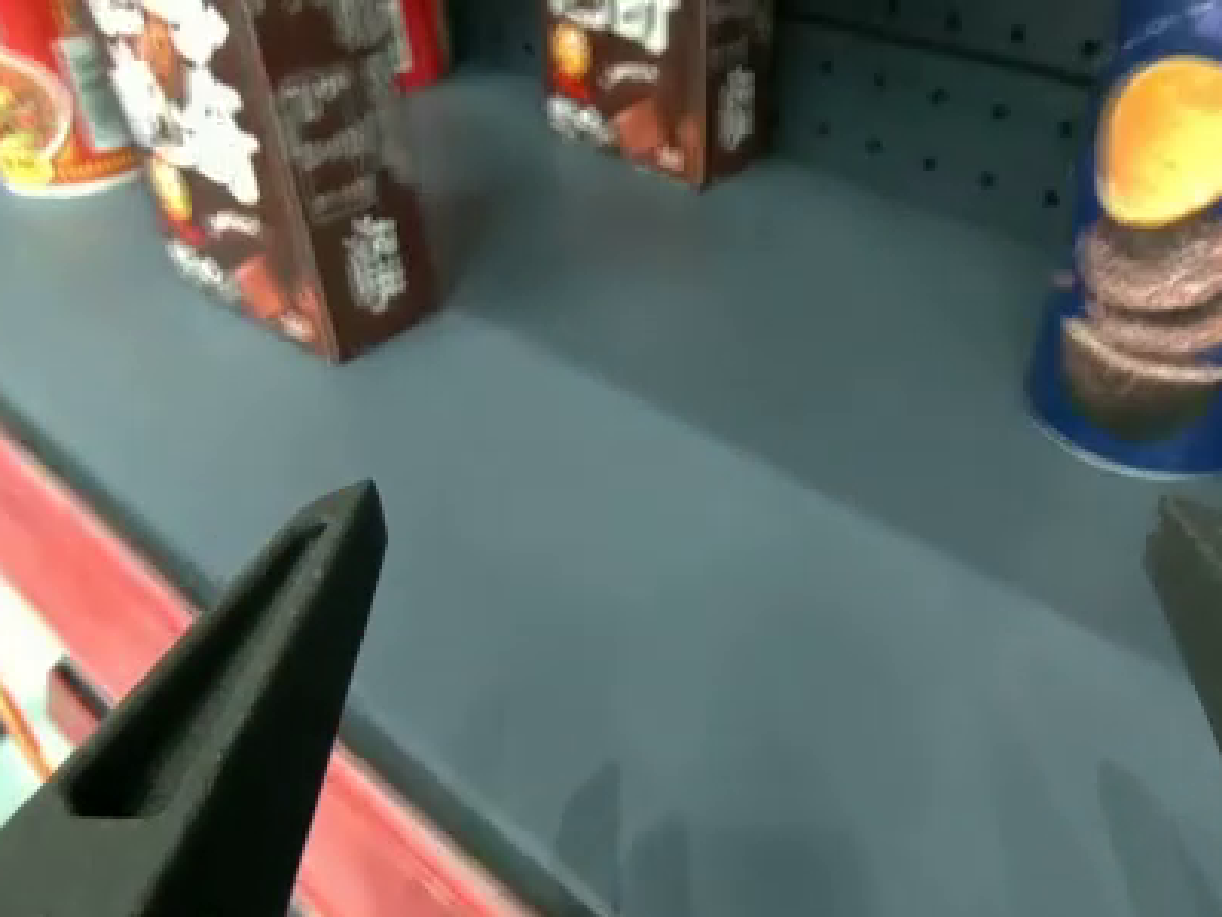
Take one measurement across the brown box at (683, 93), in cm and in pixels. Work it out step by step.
Actual size ≈ 9.6 cm
Endpoints: (548, 93), (768, 93)
Size in pixels = 768 − 548 = 220 px
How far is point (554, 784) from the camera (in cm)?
22.1
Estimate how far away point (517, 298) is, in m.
0.361
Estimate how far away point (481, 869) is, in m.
0.210
